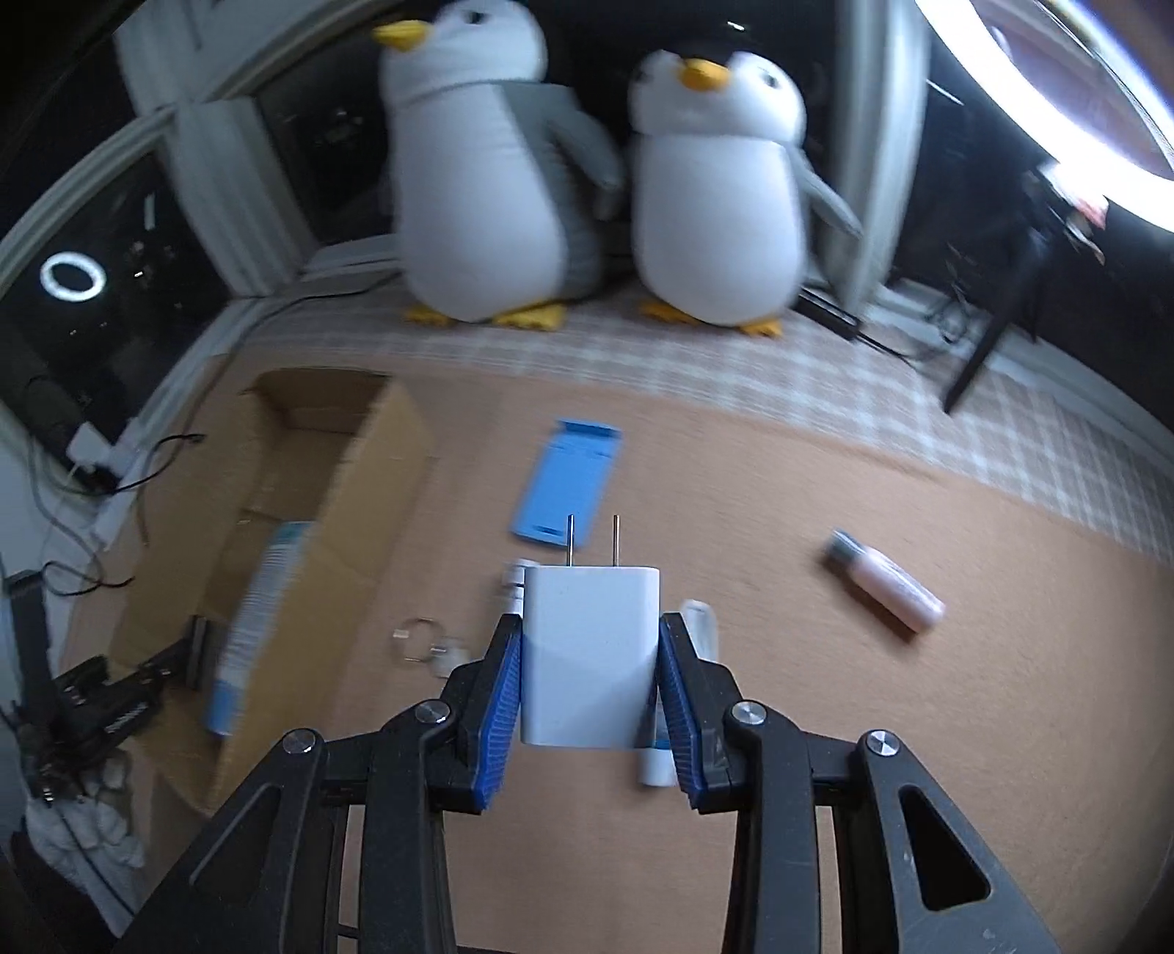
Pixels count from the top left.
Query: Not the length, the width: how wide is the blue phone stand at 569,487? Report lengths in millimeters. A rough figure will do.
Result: approx. 41 millimeters
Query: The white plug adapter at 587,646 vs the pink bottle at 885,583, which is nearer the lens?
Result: the white plug adapter
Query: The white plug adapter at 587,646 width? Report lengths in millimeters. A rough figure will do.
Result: approx. 31 millimeters
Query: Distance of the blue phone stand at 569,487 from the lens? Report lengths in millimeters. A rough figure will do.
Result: approx. 244 millimeters
